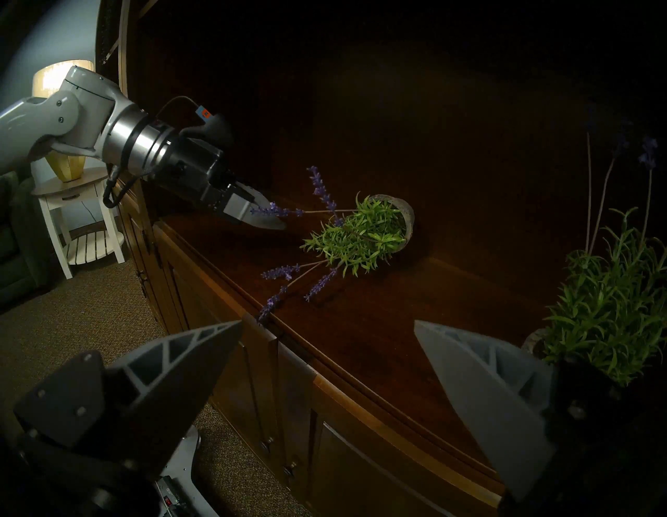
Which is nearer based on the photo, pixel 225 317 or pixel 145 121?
pixel 145 121

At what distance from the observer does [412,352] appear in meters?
0.261

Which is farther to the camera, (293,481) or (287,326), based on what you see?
(293,481)

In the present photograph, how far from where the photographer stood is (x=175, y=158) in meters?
0.269

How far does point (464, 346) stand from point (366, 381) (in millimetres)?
178

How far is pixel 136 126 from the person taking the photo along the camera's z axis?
24.5 centimetres

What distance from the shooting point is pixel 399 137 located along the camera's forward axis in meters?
0.402

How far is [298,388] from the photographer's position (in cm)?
27.4

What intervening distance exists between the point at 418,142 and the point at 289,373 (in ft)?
1.239

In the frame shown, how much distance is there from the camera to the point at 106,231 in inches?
71.35

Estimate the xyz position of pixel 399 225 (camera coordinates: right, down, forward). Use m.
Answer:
(0.107, -0.047, 0.381)

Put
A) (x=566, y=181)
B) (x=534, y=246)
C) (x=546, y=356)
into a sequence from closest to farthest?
(x=546, y=356) → (x=566, y=181) → (x=534, y=246)

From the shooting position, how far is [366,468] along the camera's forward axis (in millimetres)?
244

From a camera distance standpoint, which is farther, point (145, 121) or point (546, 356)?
point (145, 121)

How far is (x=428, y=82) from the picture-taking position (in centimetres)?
33.8

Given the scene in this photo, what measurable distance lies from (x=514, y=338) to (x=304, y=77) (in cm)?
56.9

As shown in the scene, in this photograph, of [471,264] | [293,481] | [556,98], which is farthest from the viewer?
[293,481]

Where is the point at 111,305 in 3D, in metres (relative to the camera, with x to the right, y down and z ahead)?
(-1.228, 0.275, 1.260)

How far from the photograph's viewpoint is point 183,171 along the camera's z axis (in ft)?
0.905

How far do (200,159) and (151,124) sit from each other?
0.069 metres

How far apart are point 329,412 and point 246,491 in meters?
0.747

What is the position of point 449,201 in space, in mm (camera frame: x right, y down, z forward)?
(190, -86, 388)

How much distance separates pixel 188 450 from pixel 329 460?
666mm
